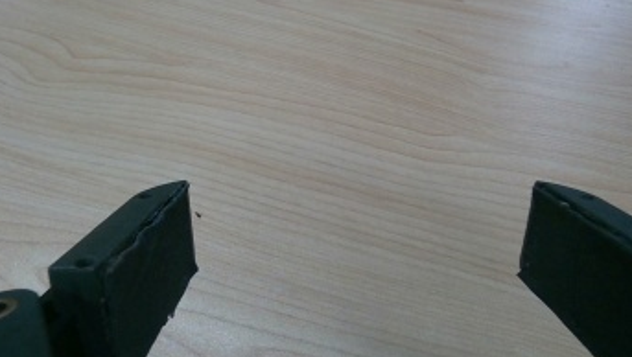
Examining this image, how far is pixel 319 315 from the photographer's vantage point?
14.3cm

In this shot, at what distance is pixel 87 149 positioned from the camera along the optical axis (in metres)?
0.190

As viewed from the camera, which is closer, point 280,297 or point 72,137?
point 280,297

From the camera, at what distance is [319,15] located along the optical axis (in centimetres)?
27.4

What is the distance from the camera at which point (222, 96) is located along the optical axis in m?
0.217

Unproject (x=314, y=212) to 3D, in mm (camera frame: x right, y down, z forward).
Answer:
(-1, 14, 170)

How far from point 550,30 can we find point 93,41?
0.986 ft

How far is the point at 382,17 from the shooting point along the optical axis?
0.904ft

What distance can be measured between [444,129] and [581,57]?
0.406 feet

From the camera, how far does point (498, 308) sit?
0.145 metres

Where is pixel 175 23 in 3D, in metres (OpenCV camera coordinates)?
(-0.092, -0.103, 0.264)

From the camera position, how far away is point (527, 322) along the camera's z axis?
5.60 inches

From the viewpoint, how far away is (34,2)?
275 millimetres

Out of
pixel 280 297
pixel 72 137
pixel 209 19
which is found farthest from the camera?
pixel 209 19

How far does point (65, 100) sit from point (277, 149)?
11.9 centimetres

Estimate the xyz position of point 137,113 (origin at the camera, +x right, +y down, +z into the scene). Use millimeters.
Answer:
(-92, -34, 207)

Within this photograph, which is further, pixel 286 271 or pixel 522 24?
pixel 522 24

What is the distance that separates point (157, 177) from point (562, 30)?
27.8cm

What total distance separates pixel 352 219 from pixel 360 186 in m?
0.018

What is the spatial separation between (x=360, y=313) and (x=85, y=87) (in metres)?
0.189

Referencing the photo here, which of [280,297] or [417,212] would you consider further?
[417,212]

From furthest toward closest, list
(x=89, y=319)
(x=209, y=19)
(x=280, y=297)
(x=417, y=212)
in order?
(x=209, y=19) → (x=417, y=212) → (x=280, y=297) → (x=89, y=319)

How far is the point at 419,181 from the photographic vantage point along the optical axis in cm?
18.3
